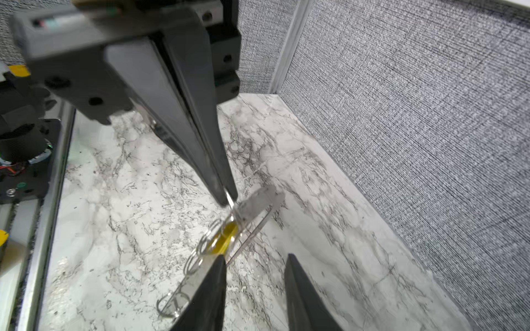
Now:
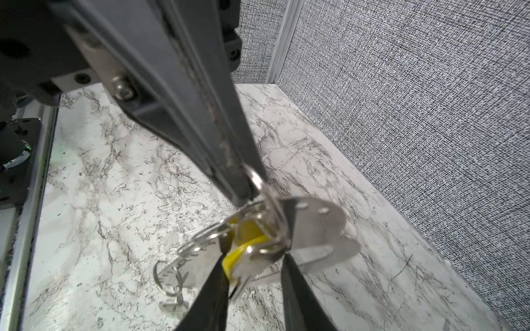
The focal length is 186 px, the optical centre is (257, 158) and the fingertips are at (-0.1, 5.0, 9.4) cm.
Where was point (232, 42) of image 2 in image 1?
[231, 83]
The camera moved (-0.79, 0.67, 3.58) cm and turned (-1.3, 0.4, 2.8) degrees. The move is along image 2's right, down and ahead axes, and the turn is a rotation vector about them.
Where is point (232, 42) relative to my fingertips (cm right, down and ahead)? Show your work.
In image 1: (231, 83)
Lens distortion: small
With the camera's turn undone = (231, 83) rotated by (1.3, -0.4, -2.8) degrees = (226, 79)
Parallax in y = 79 − 42 = 37 px
Pixels from centre = 79 − 158 = -79 px
Depth = (focal length × move down − pixels from centre × move ahead) / parallax = (186 × 0.67 − (-79) × 3.58) / 37 = (124.62 − (-282.82)) / 37 = 407.44 / 37 = 11.0 cm
Right of the camera ≈ -1.5 cm
Down from the camera ≈ -6.4 cm
Offset = (right, down, depth) − fingertips = (-1.5, -6.4, 11.0) − (-0.1, 5.0, 9.4) = (-1.4, -11.4, 1.6) cm
If I closed now, would that point be between the fingertips? no
